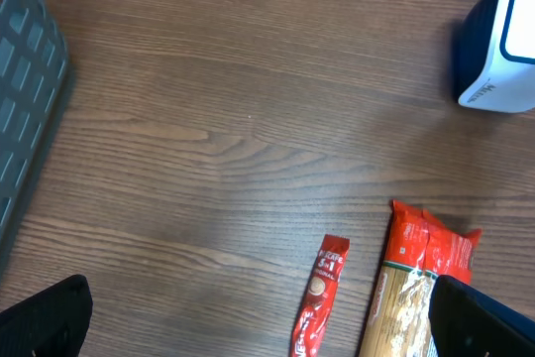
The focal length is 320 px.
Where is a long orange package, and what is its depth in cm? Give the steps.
Position in the image: (308, 333)
Edges: (305, 293), (333, 302)
Size in pixels = √((333 − 305)² + (302 − 293)²) = 29 px
Real size ≈ 2.8 cm
Depth = focal length × real size ÷ size in pixels = 320 × 2.8 ÷ 29 = 30.9 cm
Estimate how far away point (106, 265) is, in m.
0.319
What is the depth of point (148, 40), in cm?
37.4
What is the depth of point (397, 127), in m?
0.367
